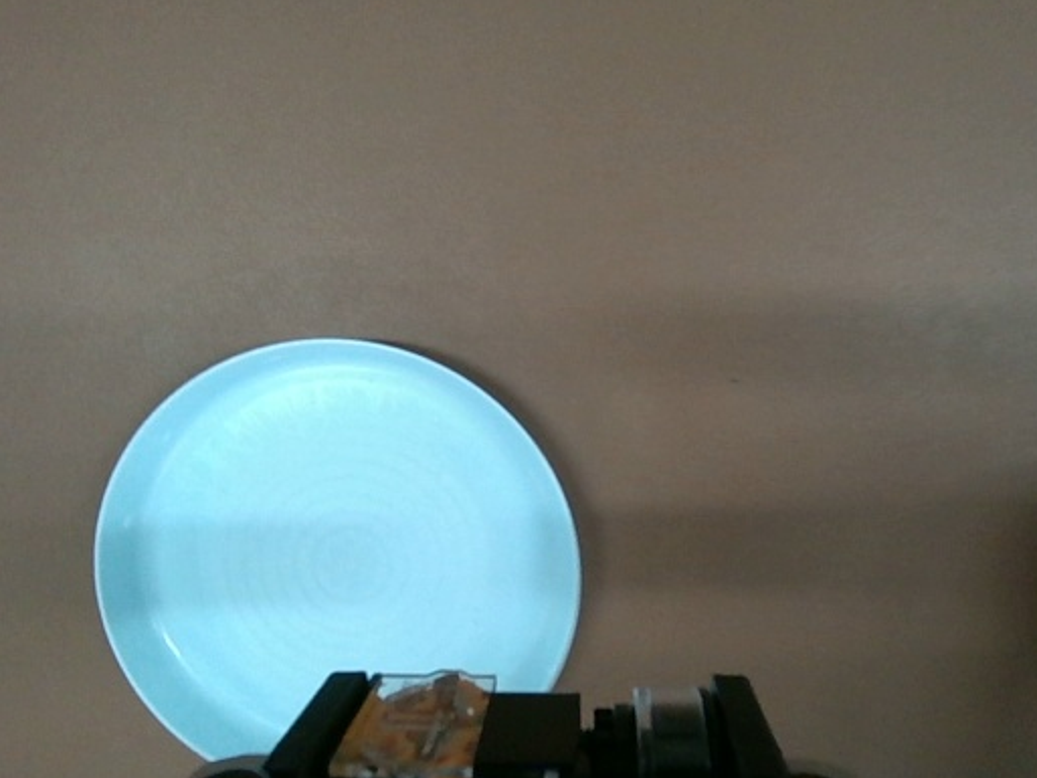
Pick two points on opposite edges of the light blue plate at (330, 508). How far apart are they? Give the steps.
True size ≈ 18.1 cm
Edges: (97, 587), (557, 484)
Size in pixels = √((557 − 97)² + (587 − 484)²) = 471 px
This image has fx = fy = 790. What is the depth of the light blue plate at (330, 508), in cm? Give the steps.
Depth = focal length × true size / size in pixels = 790 × 18.1 / 471 = 30.4 cm
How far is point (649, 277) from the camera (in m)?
0.308
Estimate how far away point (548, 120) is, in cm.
29.7
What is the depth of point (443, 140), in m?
0.296
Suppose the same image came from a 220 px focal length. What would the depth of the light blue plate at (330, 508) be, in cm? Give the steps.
Depth = focal length × true size / size in pixels = 220 × 18.1 / 471 = 8.5 cm
